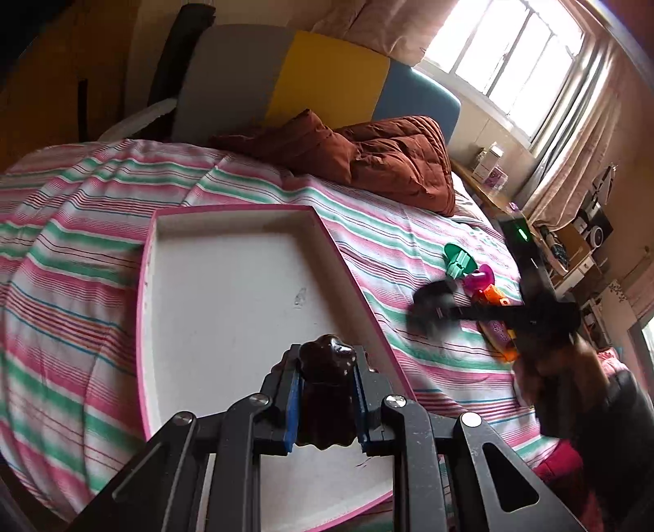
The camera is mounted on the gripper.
**Question:** How far away does the spot at (420, 150) sit from the point where this was shot?
**Answer:** roughly 0.519 m

**Question:** distance from camera to the pink-rimmed white tray at (229, 286)?
**Answer:** roughly 0.220 m

**Question:** Give me the range from the camera to the spot at (378, 348).
**Answer:** roughly 0.207 m

**Question:** Which has the lower depth value, the spot at (479, 379) or the spot at (359, 208)?
**Answer:** the spot at (479, 379)

**Question:** Say the depth of the spot at (467, 268).
**Answer:** roughly 0.383 m

